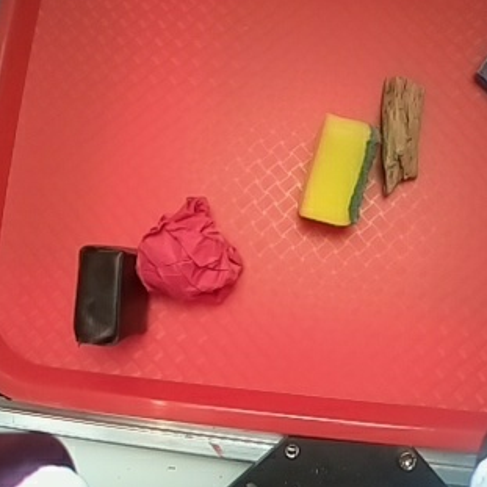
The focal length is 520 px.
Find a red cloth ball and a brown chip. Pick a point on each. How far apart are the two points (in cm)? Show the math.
Red cloth ball: at (188, 252), depth ≈ 24.1 cm
Brown chip: at (401, 132), depth ≈ 27.0 cm
Offset in the image plane ≈ 12.5 cm
Depth offset = 27.0 - 24.1 = 2.9 cm
Straight-line distance = √(offset in the image plane² + depth offset²) = √(12.5² + 2.9²) = 12.8 cm
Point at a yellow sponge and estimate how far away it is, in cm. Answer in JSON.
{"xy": [339, 174], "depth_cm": 25.9}
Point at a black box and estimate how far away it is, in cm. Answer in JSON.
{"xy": [107, 295], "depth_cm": 23.6}
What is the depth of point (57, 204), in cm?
28.7
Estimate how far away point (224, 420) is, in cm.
25.6
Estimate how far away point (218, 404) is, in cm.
25.8
